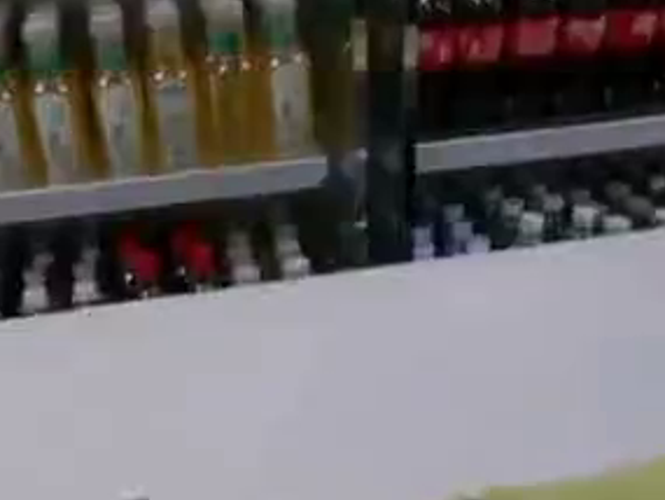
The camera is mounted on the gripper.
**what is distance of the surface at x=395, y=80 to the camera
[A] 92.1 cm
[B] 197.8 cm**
[A] 92.1 cm

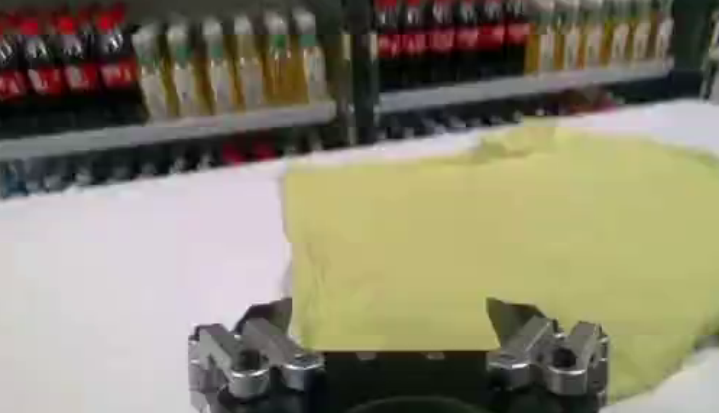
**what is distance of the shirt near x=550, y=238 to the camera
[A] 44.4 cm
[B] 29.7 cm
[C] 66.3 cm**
[A] 44.4 cm

